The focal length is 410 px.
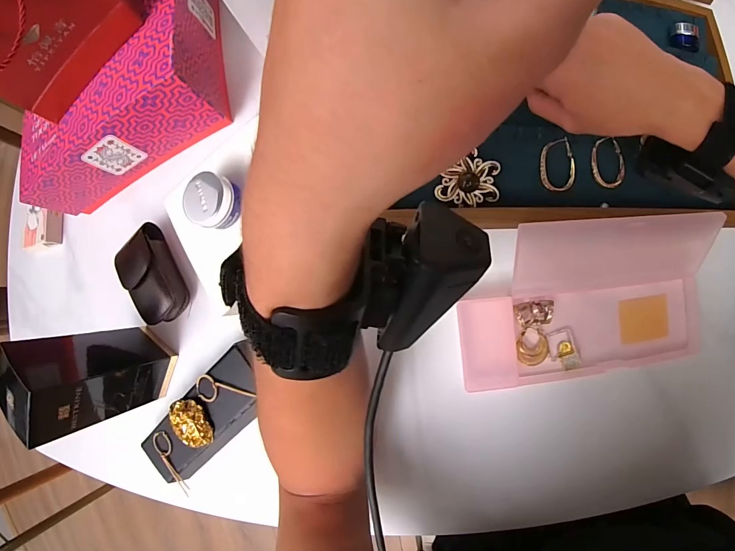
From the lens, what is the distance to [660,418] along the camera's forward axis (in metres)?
0.28

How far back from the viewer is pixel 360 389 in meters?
0.21

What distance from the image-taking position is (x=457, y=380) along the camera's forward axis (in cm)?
31.6

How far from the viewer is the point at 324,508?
0.762 ft

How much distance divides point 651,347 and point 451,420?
0.18 meters

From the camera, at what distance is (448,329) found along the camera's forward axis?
0.32 metres

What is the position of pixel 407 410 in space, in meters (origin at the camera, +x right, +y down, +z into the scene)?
(0.029, 0.111, 0.324)

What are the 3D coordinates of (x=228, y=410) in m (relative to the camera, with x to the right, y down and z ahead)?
(-0.121, 0.109, 0.316)

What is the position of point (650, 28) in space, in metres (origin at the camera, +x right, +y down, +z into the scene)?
(0.261, -0.251, 0.278)

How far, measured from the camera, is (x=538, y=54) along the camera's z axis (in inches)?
2.81

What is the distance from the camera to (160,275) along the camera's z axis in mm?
321

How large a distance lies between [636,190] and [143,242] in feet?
1.39

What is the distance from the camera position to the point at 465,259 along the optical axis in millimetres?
148

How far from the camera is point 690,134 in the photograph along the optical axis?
173 mm
